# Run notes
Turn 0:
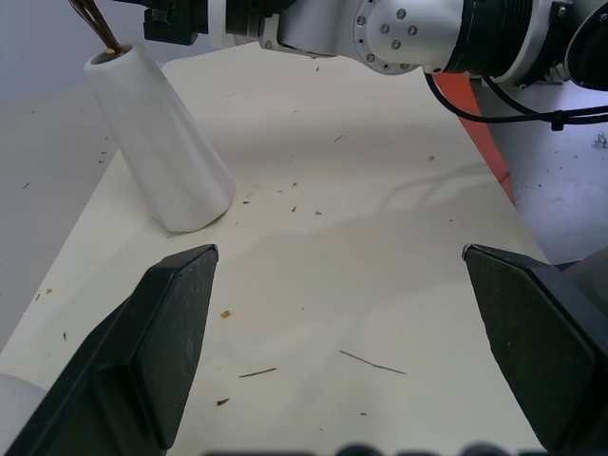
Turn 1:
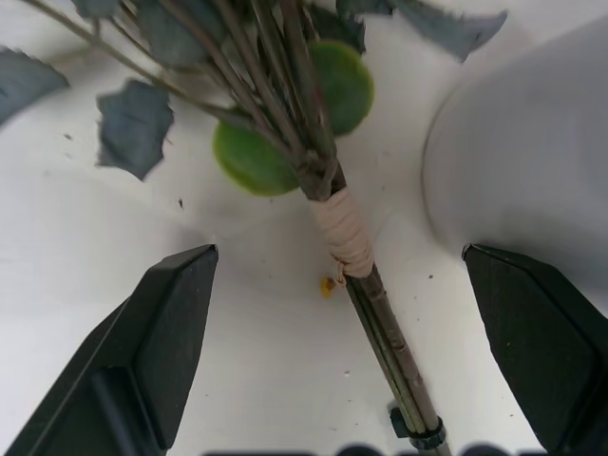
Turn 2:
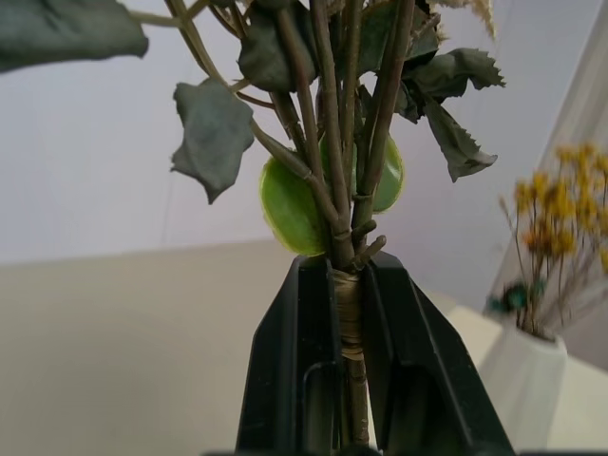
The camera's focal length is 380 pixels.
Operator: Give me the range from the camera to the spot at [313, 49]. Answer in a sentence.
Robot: The range from the camera to the spot at [313, 49] is 7.8cm.
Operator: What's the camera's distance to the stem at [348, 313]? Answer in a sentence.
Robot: The range from the camera to the stem at [348, 313] is 8.7cm.
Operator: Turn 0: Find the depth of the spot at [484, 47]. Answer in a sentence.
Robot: The spot at [484, 47] has a depth from the camera of 24.1cm.
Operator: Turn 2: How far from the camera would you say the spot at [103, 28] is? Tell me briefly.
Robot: The spot at [103, 28] sits 10.7cm from the camera.
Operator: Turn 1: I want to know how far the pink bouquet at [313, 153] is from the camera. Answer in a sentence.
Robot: The pink bouquet at [313, 153] appears at a camera distance of 8.7cm.
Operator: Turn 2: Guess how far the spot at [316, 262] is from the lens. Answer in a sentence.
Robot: Seen from the camera, the spot at [316, 262] lies at a depth of 8.5cm.
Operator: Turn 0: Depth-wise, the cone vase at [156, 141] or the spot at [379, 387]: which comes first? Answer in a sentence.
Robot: Looking at the cone vase at [156, 141] and the spot at [379, 387], the camera sits closer to the spot at [379, 387].
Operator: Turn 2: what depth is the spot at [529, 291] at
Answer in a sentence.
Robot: The distance between the lens and the spot at [529, 291] is 27.1cm.
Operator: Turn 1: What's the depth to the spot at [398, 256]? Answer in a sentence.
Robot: Relative to the camera, the spot at [398, 256] sits at a depth of 12.4cm.
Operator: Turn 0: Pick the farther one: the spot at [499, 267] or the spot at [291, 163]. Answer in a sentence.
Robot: Between the spot at [499, 267] and the spot at [291, 163], the object deeper in the scene is the spot at [291, 163].
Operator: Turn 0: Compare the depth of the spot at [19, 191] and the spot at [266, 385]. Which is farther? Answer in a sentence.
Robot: Comparing how far the spot at [19, 191] and the spot at [266, 385] are from the camera, the farther is the spot at [19, 191].
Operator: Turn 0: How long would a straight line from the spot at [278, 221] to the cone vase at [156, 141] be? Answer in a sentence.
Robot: The 3D distance between the spot at [278, 221] and the cone vase at [156, 141] comes to 11.3cm.
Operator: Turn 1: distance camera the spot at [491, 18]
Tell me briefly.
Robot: The depth at the spot at [491, 18] is 11.2cm.
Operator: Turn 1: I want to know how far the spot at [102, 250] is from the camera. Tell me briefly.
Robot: The camera is separated from the spot at [102, 250] by 10.5cm.
